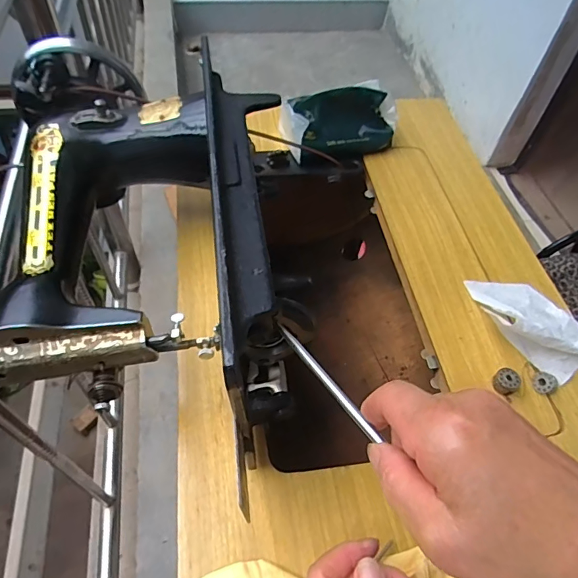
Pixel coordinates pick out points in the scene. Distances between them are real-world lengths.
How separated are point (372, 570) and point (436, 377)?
0.226 metres

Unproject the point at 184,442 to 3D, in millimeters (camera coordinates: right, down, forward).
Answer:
(-89, 132, 381)

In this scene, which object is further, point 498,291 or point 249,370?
point 498,291

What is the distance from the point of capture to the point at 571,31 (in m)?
1.338

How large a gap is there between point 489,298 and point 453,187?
195mm

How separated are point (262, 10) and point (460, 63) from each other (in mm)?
1056

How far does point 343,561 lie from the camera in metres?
0.276

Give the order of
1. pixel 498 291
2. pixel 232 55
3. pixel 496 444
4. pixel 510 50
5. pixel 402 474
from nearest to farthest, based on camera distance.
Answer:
pixel 496 444 → pixel 402 474 → pixel 498 291 → pixel 510 50 → pixel 232 55

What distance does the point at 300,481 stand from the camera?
36.8cm

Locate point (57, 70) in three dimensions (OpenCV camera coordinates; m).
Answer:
(-0.241, -0.227, 0.464)

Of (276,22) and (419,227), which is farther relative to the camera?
(276,22)

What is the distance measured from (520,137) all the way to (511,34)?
0.347 metres

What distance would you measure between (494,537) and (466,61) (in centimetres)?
196.7

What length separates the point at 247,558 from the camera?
1.089ft

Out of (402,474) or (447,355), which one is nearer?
(402,474)

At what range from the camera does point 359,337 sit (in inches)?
26.54

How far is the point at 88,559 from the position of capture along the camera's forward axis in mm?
854

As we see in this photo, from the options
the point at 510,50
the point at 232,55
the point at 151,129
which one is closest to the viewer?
the point at 151,129

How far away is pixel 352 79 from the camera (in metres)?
2.162

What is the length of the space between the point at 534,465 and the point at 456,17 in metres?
2.090

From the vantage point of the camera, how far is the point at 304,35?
2.232 meters

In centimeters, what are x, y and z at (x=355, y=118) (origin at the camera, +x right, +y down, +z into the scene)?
(9.2, -23.6, 61.6)

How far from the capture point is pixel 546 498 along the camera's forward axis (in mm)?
166
